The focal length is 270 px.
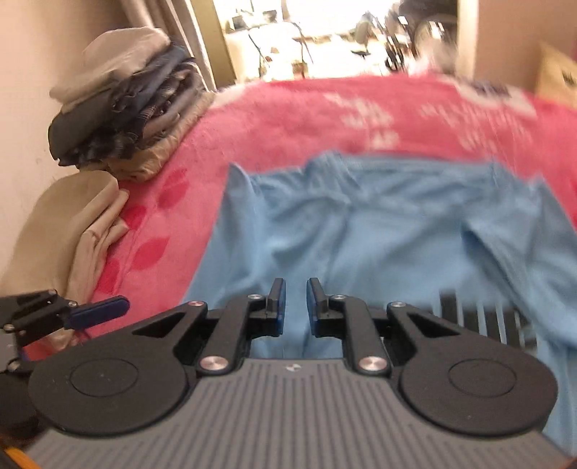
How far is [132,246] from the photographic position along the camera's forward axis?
29.3 cm

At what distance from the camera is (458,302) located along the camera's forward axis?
0.188 m

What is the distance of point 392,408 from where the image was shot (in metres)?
0.044

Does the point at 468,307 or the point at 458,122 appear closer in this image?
the point at 468,307

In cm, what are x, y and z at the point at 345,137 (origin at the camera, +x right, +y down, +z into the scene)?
(7.1, -12.7, 35.5)

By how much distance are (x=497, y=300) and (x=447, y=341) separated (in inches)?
6.98

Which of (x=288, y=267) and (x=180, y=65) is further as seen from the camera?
(x=180, y=65)

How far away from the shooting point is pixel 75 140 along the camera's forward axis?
0.331m

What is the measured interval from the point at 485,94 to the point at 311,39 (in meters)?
2.581

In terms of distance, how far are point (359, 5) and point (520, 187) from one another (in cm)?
287.6

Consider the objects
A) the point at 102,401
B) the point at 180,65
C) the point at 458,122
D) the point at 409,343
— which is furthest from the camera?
the point at 180,65

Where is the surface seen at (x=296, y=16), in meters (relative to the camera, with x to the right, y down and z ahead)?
(0.026, -2.204, 2.151)

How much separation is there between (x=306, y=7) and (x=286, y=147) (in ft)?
9.061

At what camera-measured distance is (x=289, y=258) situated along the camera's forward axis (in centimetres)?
23.9

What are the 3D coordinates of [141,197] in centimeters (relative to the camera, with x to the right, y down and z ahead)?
(-22.6, -4.7, 34.9)

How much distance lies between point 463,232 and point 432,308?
8.7 centimetres

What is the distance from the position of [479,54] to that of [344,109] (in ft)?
4.150

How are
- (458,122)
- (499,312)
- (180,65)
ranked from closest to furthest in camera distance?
(499,312) < (458,122) < (180,65)

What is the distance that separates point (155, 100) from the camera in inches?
14.35

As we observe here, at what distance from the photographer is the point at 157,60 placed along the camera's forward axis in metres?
0.368

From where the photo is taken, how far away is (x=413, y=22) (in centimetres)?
127.8

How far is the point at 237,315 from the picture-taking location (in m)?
0.082

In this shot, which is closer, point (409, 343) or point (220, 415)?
point (220, 415)
